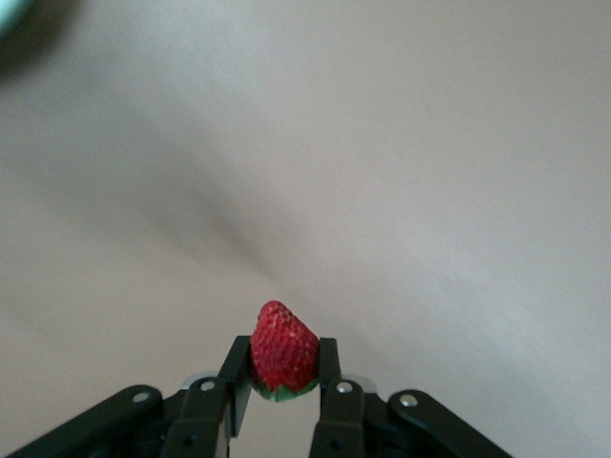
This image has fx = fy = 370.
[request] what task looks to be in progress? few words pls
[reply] picking up or moving a fruit
[request] Find the depth of the red strawberry located at x=282, y=340. Give it in centimeters. Answer in a sentence.
[reply] The red strawberry located at x=282, y=340 has a depth from the camera of 14.1 cm.
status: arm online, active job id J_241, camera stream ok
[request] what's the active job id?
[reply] The active job id is J_241.
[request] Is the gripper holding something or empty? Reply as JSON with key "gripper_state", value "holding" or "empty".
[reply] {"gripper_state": "holding"}
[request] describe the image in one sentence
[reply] A red strawberry is held between two black gripper fingers above a plain, pale grey surface, with a blurry teal and dark shape in the top left corner.
